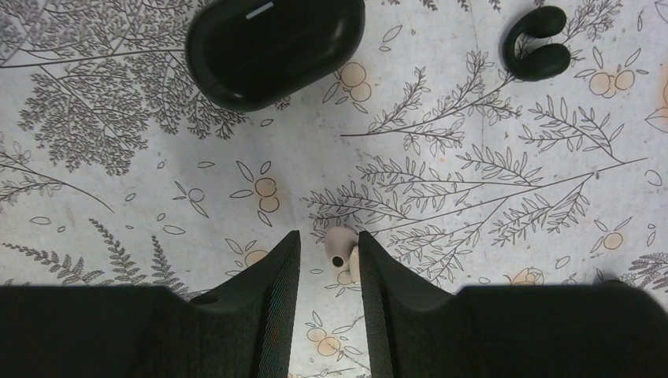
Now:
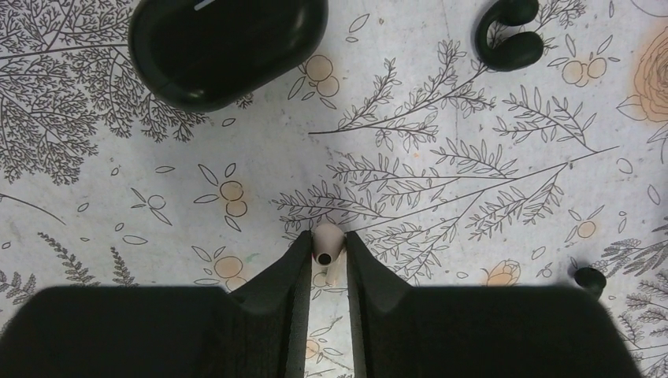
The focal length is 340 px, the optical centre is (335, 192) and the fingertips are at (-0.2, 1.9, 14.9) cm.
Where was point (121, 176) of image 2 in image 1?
[166, 169]
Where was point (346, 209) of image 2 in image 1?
[372, 209]
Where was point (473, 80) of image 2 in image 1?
[499, 89]
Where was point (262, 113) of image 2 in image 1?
[298, 115]
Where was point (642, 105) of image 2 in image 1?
out of view
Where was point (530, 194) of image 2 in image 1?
[555, 203]
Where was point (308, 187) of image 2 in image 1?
[337, 187]
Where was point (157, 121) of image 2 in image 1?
[202, 120]
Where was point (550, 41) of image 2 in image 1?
[577, 53]
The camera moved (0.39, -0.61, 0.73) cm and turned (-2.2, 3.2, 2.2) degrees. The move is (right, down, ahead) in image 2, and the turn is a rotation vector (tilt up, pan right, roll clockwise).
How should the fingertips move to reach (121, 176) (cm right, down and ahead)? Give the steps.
Same point in image 1: (166, 169)
Lens distortion: small
Corrected for the turn = (166, 169) rotated by (2.2, -3.2, -2.2) degrees = (140, 162)
Parallax in x = 140 − 121 = 19 px
Pixels from centre = 140 − 335 = -195 px
Depth = (focal length × move right − pixels from centre × move ahead) ÷ parallax = (340 × 0.39 − (-195) × 0.73) ÷ 19 = (132.6 − (-142.35)) ÷ 19 = 274.95 ÷ 19 = 14.5 cm
Right of the camera = (x − centre x) × depth ÷ focal length = (121 − 335) × 14.5 ÷ 340 = -9.1 cm
Down from the camera = (y − centre y) × depth ÷ focal length = (176 − 192) × 14.5 ÷ 340 = -0.7 cm
Offset = (right, down, depth) − fingertips = (-9.1, -0.7, 14.5) − (-0.2, 1.9, 14.9) = (-8.9, -2.6, -0.4) cm
Between the fingers? no
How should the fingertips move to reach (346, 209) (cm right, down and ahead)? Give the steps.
Same point in image 1: (372, 209)
Lens distortion: small
Corrected for the turn = (372, 209) rotated by (2.2, -3.2, -2.2) degrees = (353, 195)
Parallax in y = 195 − 209 = -14 px
Pixels from centre = 195 − 192 = 3 px
Depth = (focal length × move down − pixels from centre × move ahead) ÷ parallax = (340 × (-0.61) − 3 × 0.73) ÷ (-14) = (-207.4 − 2.19) ÷ (-14) = -209.59 ÷ (-14) = 15.0 cm
Right of the camera = (x − centre x) × depth ÷ focal length = (346 − 335) × 15.0 ÷ 340 = 0.5 cm
Down from the camera = (y − centre y) × depth ÷ focal length = (209 − 192) × 15.0 ÷ 340 = 0.8 cm
Offset = (right, down, depth) − fingertips = (0.5, 0.8, 15.0) − (-0.2, 1.9, 14.9) = (0.7, -1.1, 0.1) cm
Between the fingers? maybe
